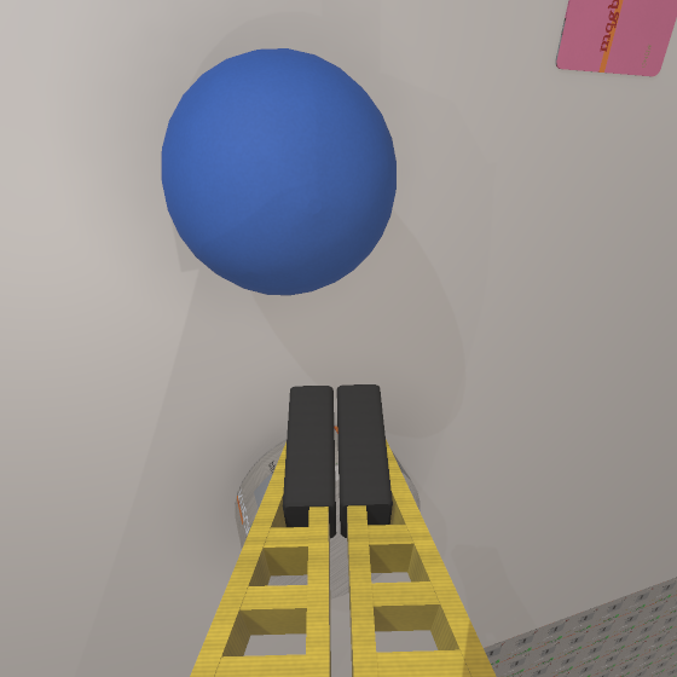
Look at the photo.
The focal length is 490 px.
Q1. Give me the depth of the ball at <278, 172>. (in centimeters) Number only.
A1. 11.1

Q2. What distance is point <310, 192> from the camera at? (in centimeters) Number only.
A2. 11.4

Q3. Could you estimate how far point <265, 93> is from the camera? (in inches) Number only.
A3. 4.4

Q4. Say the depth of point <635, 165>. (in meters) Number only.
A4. 0.225

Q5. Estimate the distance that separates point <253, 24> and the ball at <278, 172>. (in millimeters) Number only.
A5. 73

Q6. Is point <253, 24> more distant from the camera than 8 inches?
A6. No

